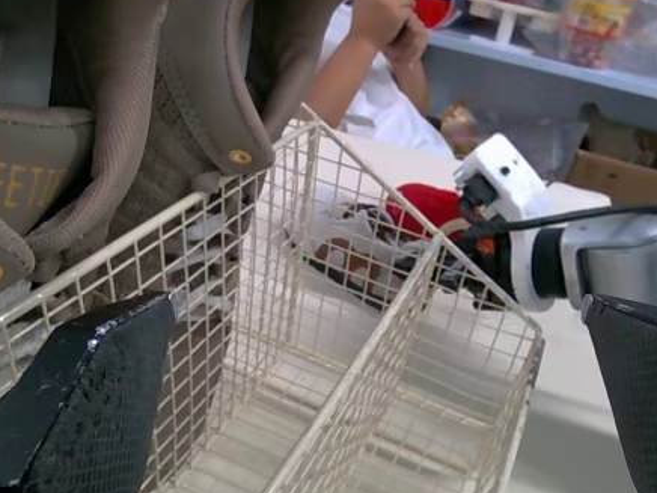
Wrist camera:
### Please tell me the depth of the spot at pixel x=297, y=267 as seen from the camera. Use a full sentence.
The distance between the lens and the spot at pixel x=297, y=267 is 0.342 metres.

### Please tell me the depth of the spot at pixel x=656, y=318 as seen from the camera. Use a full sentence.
The distance between the lens and the spot at pixel x=656, y=318 is 0.080 metres.

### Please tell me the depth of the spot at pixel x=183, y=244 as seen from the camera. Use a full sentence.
The distance between the lens and the spot at pixel x=183, y=244 is 0.227 metres.

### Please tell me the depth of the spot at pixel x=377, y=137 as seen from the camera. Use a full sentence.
The distance between the lens and the spot at pixel x=377, y=137 is 0.986 metres.

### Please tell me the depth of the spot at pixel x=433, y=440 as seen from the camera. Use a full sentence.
The distance between the lens and the spot at pixel x=433, y=440 is 0.370 metres.

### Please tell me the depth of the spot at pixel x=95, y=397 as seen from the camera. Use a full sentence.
The distance between the lens and the spot at pixel x=95, y=397 is 0.068 metres.

